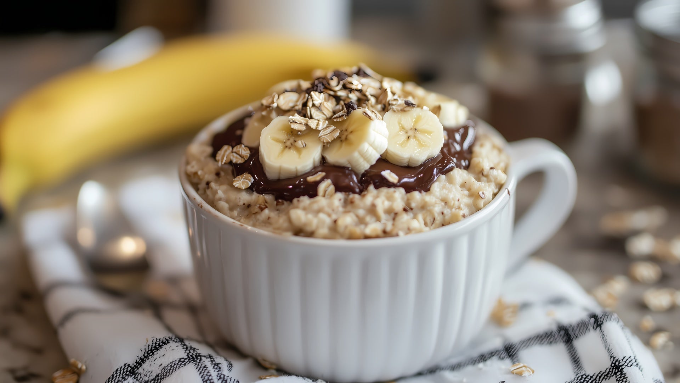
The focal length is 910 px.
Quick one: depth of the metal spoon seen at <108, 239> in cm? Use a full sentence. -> The metal spoon seen at <108, 239> sits 36.9 centimetres from the camera.
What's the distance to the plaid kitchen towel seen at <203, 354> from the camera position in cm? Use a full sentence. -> The image puts the plaid kitchen towel seen at <203, 354> at a depth of 29.1 centimetres.
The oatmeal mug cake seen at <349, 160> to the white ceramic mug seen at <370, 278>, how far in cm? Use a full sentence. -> The 3D distance between the oatmeal mug cake seen at <349, 160> and the white ceramic mug seen at <370, 278> comes to 3.6 centimetres.
